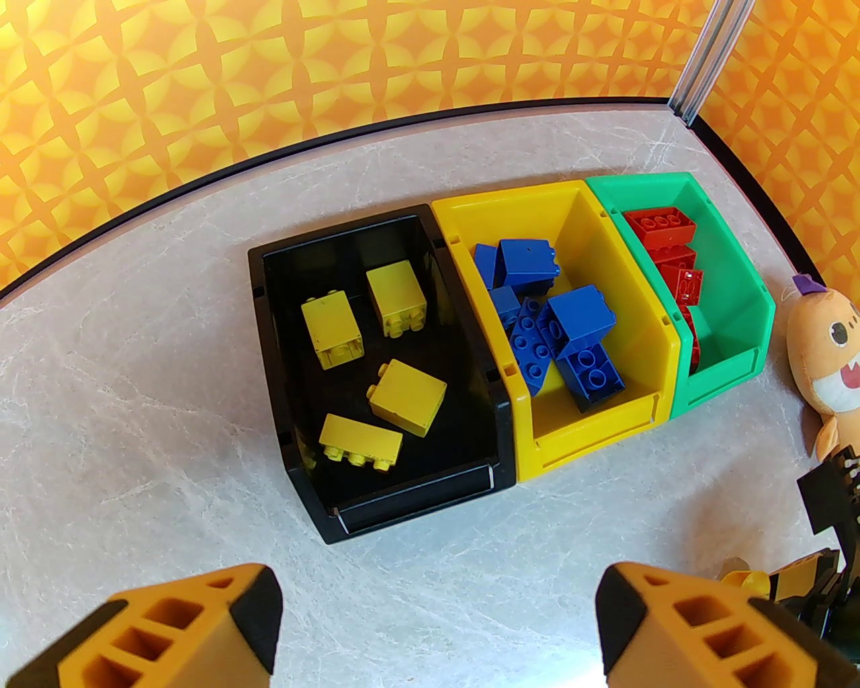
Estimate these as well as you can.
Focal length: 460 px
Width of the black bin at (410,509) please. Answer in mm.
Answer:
119 mm
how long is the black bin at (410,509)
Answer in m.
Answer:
0.180 m
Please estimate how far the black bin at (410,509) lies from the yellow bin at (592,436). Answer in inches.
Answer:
4.7 in
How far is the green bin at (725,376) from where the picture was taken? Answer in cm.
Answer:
28.8 cm
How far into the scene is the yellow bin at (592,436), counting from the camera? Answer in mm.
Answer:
266 mm
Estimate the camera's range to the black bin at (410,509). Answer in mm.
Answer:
251 mm
